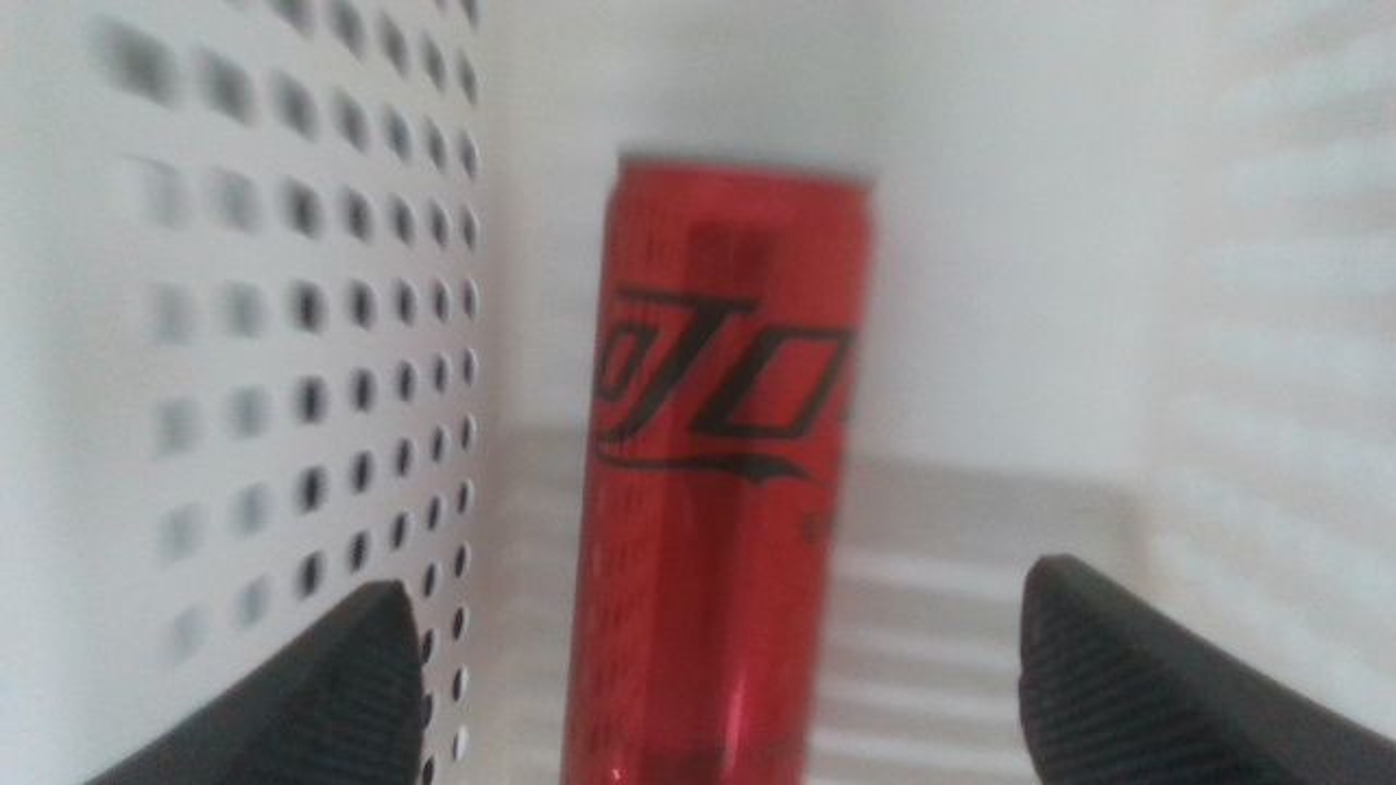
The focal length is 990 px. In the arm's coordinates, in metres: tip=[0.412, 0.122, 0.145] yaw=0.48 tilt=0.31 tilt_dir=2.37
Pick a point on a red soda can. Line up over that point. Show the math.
Red soda can: pixel (727, 445)
Spot straight below the gripper: (758, 526)
Gap right in the picture ≈ -0.005 m
Gap up in the picture ≈ 0.016 m
Picture right, in the arm's axes = (cos(yaw), sin(yaw)) = (cos(0.48), sin(0.48)) = (0.887, 0.462)
Picture up, in the arm's axes = (-sin(yaw), cos(yaw)) = (-0.462, 0.887)
Move = gap right × picture right + gap up × picture up = -0.005 × (0.887, 0.462) + 0.016 × (-0.462, 0.887) = (-0.012, 0.012) m
Target = tip + move = (0.412, 0.122) + (-0.012, 0.012) = (0.400, 0.134) m
Distance to move = √((-0.012)² + 0.012²) = 0.017 m
Lined up before moving (within 0.02 m)? 0.017 < 0.02, so yes
